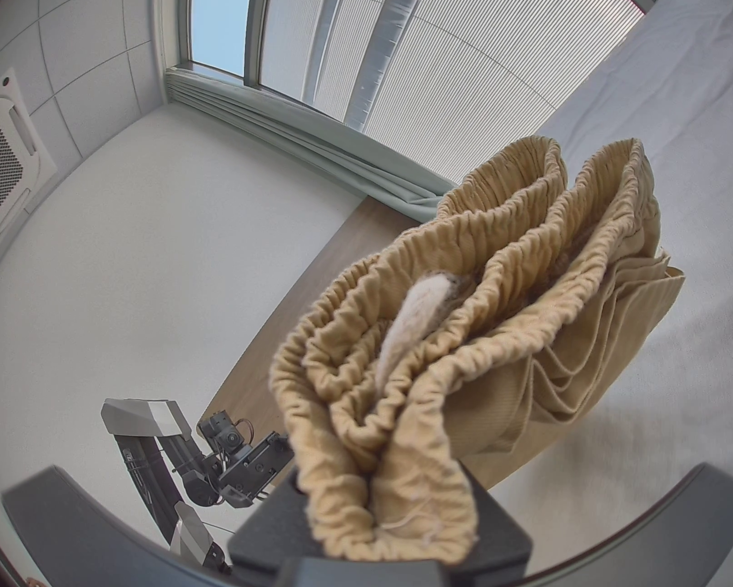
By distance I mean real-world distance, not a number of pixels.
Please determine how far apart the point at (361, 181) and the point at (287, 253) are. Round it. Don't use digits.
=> twenty-two inches
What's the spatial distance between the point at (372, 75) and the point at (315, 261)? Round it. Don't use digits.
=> thirty-eight inches
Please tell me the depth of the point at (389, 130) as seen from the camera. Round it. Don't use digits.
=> forty-two inches
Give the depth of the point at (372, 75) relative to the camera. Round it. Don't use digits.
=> thirty-five inches
